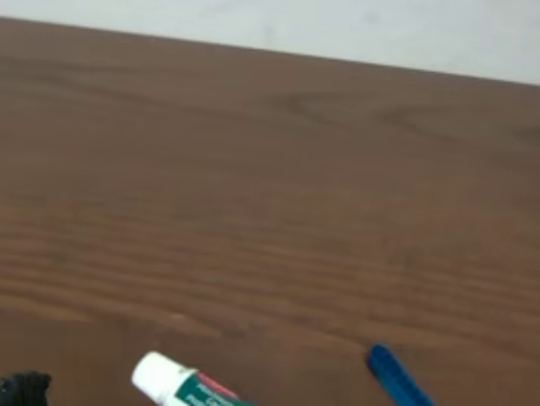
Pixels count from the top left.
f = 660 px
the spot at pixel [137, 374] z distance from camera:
291 millimetres
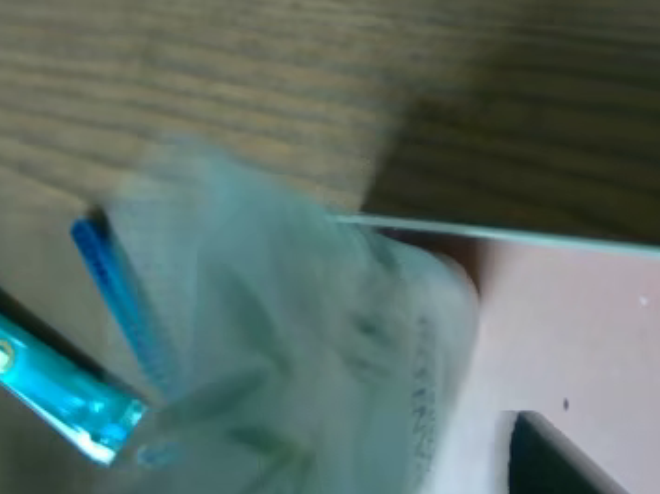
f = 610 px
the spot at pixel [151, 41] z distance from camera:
276 millimetres
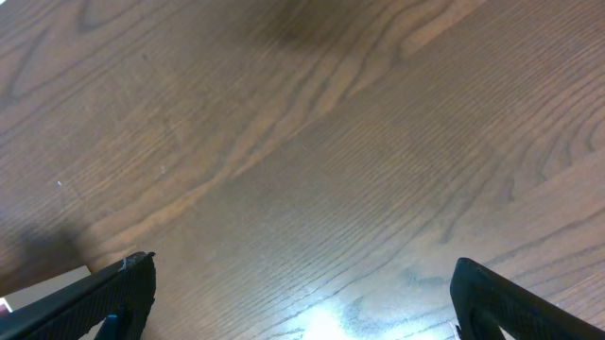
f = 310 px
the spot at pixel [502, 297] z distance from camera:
75 millimetres
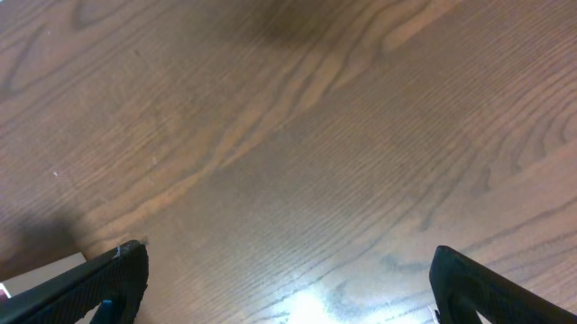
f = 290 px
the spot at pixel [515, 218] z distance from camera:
301 millimetres
